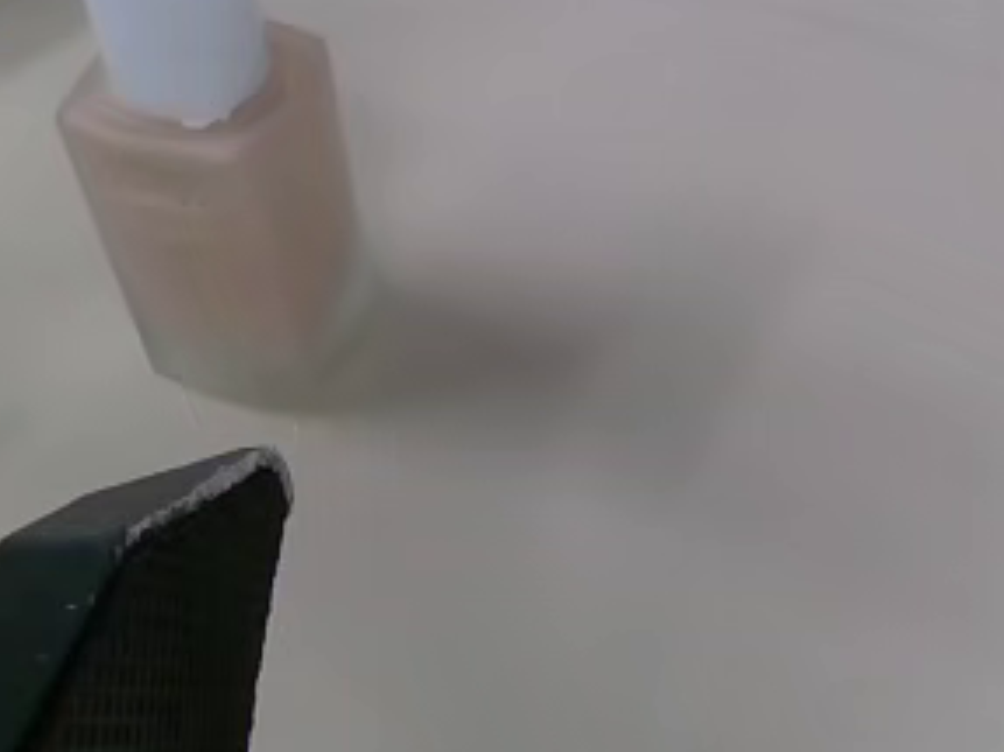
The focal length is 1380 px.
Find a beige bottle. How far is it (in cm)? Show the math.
Position in the image: (197, 127)
Edges: (65, 111), (326, 62)
Size in the image = sqrt((326 - 65)**2 + (111 - 62)**2) = 266 px
Physical size ~ 4.0 cm
Distance from the camera = focal length * physical size / size in the image = 1380 * 4.0 / 266 = 20.8 cm
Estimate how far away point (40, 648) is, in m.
0.065
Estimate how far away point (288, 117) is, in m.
0.210
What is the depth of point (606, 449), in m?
0.241
